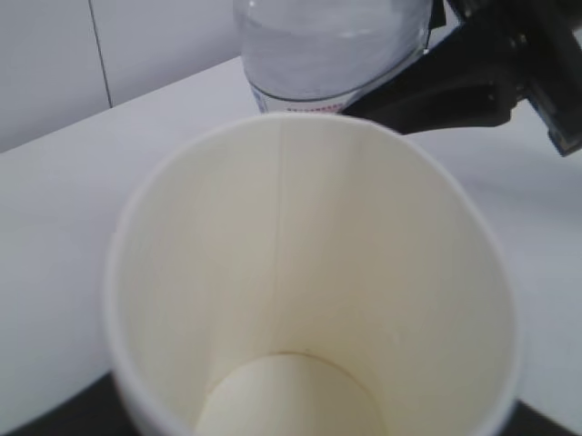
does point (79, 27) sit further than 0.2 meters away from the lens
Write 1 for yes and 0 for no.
1
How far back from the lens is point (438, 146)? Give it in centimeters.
That's 40 centimeters.
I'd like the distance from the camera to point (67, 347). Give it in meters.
Depth: 0.21 meters.
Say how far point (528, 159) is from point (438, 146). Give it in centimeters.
~8 centimeters
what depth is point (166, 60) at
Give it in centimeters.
Depth: 48 centimeters.
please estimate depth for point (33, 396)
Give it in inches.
8 inches or so.
